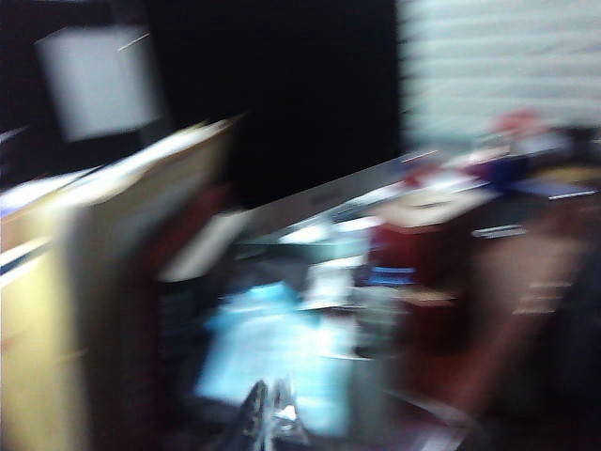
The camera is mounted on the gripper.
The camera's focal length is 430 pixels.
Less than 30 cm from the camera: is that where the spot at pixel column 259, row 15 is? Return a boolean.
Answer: False
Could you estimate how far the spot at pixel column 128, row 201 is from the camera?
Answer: Approx. 28.3 cm.
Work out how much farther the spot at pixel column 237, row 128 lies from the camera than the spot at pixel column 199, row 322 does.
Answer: Approx. 37.3 cm.
